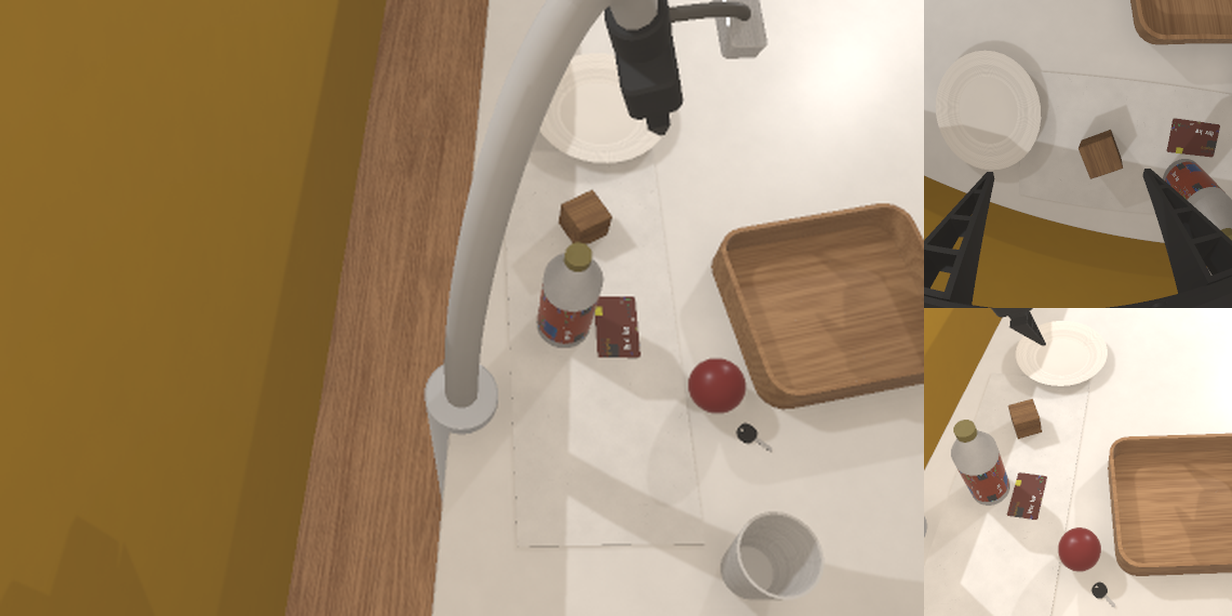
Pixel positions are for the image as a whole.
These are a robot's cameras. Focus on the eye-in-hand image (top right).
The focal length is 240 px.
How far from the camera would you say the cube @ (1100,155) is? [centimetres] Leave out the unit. 32.5
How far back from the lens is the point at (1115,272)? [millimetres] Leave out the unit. 721
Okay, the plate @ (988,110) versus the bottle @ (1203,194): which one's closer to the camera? bottle
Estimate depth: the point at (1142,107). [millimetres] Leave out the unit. 346
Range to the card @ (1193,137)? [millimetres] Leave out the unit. 350
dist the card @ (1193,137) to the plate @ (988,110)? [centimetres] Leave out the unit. 33.6
